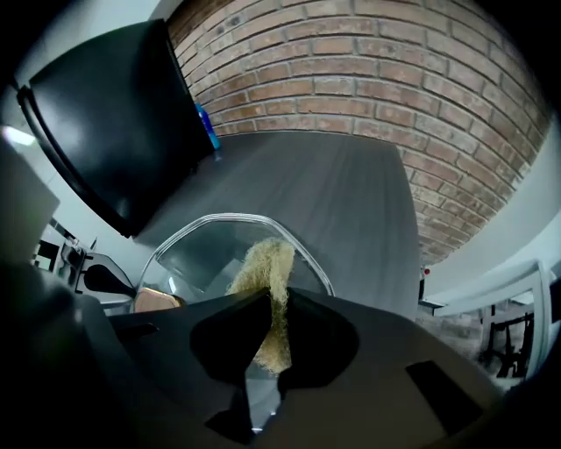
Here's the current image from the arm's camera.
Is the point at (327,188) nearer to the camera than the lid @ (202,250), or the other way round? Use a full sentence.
Of the lid @ (202,250) and the point at (327,188), the camera is closer to the lid @ (202,250).
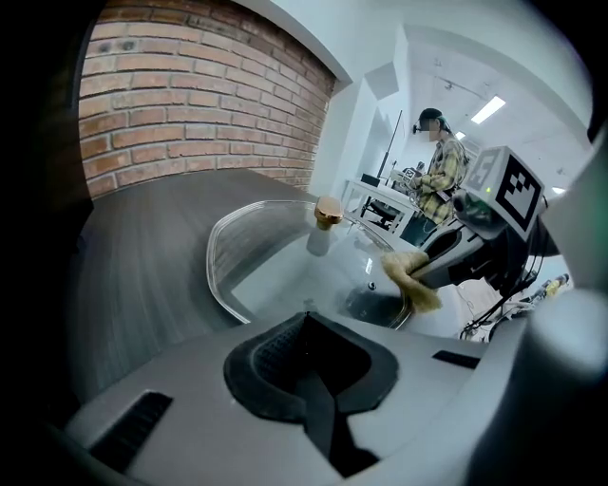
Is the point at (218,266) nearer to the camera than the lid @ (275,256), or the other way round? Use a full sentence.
Of the lid @ (275,256) and the point at (218,266), the camera is closer to the point at (218,266).
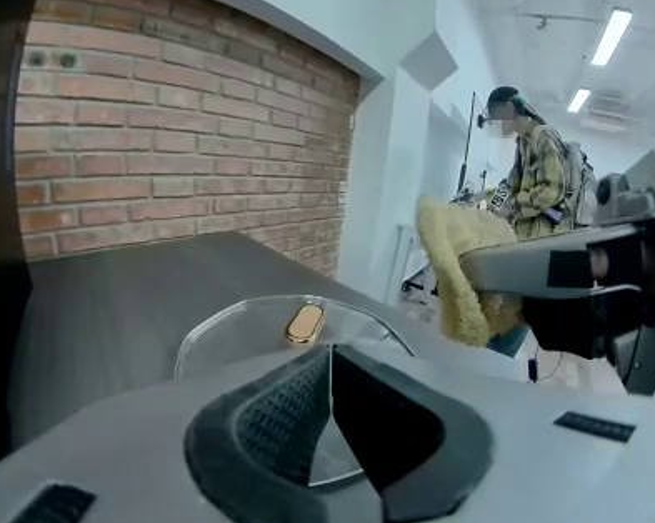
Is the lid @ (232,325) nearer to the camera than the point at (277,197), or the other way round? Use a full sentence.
Of the point at (277,197) and the lid @ (232,325), the camera is closer to the lid @ (232,325).
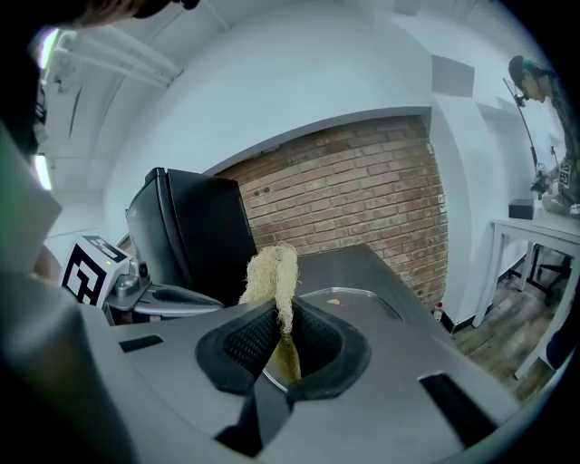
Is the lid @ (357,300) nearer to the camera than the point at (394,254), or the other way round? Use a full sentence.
Of the point at (394,254) and the lid @ (357,300), the camera is closer to the lid @ (357,300).
